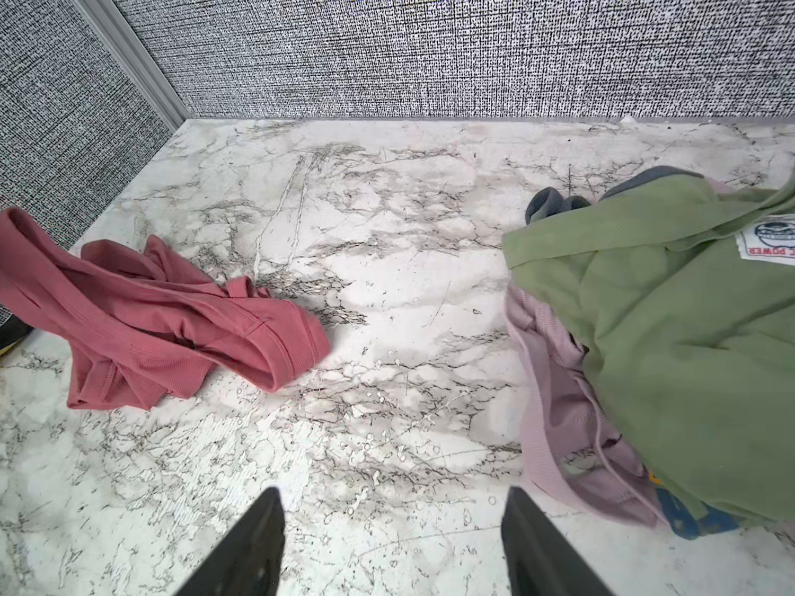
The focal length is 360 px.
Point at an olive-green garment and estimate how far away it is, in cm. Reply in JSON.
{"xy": [754, 382], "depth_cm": 17.4}
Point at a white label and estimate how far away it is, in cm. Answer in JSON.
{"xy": [783, 239], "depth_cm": 21.2}
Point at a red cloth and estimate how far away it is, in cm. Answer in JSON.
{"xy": [150, 323], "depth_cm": 35.5}
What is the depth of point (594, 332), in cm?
22.9
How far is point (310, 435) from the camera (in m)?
0.33
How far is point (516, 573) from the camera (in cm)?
8.6
